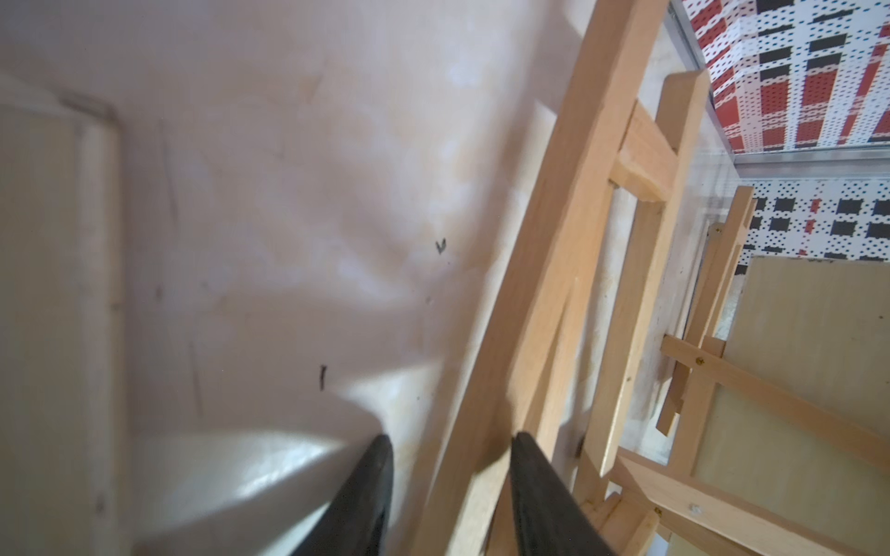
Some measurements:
Quick one: lateral offset from the jaws to the wooden board near (811,327)? (in inches) Format: JSON Positive means right.
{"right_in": 11.3}

Tell me whether the jaws would still fall short of the wooden board near (811,327) once pushed 4 in along their axis. Format: JSON
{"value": true}

